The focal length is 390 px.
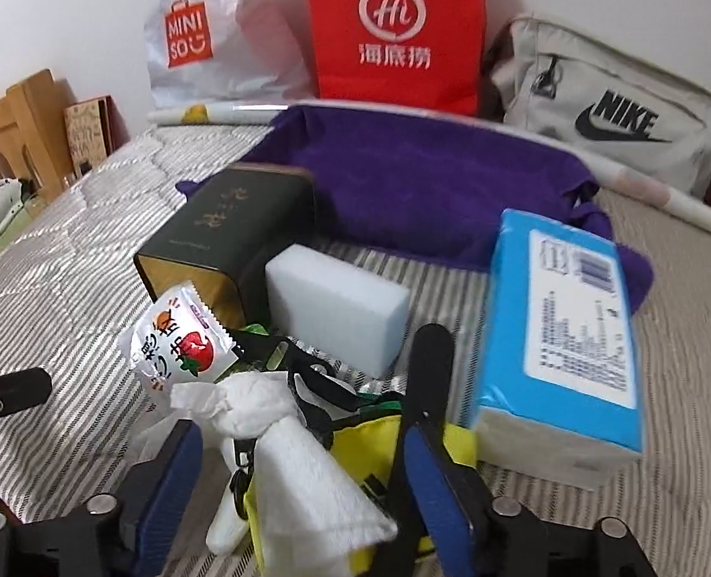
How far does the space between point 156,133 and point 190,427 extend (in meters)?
0.575

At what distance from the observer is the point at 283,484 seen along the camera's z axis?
0.113 m

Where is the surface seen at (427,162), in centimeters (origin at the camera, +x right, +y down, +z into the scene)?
(8.0, -13.7, 40.9)

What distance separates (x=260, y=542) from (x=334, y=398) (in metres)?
0.076

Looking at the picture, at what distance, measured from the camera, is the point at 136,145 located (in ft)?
1.635

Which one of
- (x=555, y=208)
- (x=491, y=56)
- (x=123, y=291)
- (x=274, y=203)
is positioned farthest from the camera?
(x=491, y=56)

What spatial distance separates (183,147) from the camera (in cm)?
47.6

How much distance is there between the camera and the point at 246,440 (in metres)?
0.132

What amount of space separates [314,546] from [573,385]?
0.130m

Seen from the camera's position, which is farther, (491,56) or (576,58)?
(491,56)

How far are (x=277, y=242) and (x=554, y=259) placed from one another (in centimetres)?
17.1

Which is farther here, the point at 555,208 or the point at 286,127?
the point at 286,127

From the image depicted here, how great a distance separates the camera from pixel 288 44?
19.08 inches

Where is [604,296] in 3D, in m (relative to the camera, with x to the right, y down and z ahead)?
(0.146, 0.001, 0.196)

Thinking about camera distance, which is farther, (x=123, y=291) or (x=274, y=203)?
(x=123, y=291)

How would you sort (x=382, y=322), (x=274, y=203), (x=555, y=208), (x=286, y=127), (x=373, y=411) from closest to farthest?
(x=373, y=411) → (x=382, y=322) → (x=274, y=203) → (x=555, y=208) → (x=286, y=127)

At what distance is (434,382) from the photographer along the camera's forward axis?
15.9 centimetres

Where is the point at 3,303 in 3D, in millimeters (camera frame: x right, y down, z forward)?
(-343, 4, 271)

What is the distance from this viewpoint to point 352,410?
6.78 inches

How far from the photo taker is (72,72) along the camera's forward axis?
2.188ft

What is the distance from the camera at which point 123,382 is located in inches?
8.69

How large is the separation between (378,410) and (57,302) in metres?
0.295

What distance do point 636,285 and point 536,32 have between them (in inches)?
14.24
